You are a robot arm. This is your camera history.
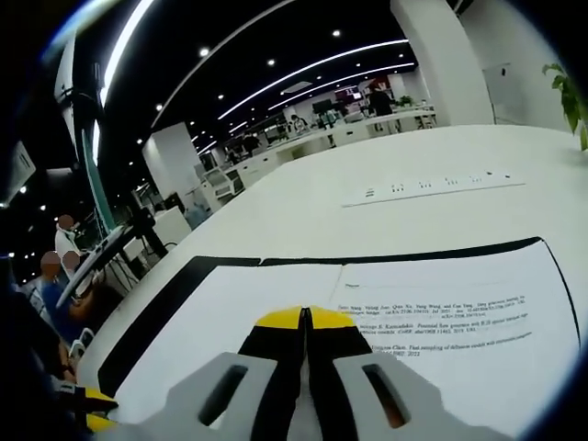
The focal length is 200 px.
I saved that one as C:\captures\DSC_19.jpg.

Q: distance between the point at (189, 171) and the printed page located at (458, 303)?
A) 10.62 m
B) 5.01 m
B
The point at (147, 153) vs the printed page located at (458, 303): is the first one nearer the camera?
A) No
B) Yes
A
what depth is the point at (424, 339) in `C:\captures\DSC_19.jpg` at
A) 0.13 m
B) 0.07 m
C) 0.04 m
B
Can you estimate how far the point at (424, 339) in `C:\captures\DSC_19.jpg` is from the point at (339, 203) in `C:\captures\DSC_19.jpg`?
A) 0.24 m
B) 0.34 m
A
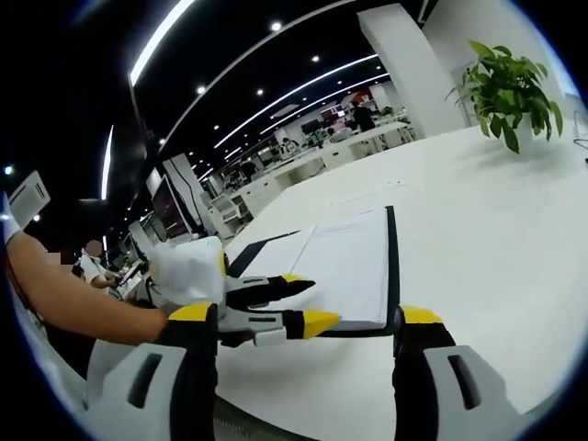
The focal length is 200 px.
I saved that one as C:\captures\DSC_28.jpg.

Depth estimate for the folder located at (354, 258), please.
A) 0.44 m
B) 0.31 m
B
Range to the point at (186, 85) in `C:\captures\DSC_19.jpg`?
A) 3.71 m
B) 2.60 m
B
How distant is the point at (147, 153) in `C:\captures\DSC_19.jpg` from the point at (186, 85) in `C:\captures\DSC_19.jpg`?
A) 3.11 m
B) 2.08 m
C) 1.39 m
B
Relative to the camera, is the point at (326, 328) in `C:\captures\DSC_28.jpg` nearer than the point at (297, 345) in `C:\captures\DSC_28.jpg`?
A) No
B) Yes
B
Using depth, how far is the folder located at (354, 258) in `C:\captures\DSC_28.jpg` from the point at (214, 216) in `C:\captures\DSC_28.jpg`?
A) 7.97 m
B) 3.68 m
B
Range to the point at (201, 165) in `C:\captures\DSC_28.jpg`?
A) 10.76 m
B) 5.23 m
B
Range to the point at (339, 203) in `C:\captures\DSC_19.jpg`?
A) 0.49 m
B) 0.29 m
B
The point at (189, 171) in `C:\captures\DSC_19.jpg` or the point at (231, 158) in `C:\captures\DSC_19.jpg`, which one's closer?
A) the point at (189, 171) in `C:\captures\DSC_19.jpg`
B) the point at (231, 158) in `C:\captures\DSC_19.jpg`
A
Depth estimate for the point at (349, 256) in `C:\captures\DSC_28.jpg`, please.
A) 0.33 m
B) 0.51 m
A
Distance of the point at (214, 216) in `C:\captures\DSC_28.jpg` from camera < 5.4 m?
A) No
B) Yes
B
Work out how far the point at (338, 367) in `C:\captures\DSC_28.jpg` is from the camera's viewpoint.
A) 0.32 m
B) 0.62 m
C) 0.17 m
C
